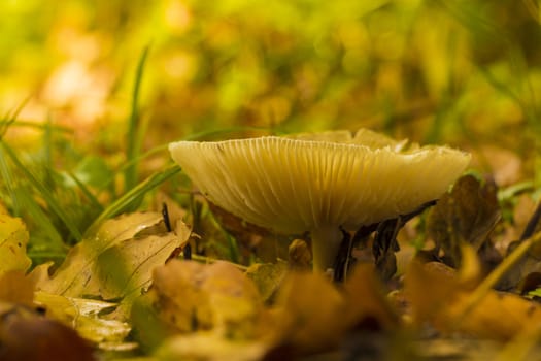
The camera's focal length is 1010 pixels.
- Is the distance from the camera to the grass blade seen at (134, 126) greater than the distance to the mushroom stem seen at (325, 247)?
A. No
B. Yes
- B. Yes
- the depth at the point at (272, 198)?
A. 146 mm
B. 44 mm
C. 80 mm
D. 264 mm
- D. 264 mm
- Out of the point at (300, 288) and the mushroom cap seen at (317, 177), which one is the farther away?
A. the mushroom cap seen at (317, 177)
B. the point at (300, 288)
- A. the mushroom cap seen at (317, 177)
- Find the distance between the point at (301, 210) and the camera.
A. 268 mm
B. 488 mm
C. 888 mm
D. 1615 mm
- A. 268 mm
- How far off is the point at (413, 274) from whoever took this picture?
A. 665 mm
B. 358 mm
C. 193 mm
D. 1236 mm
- C. 193 mm
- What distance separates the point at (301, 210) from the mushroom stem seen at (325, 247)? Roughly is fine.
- 13 mm.
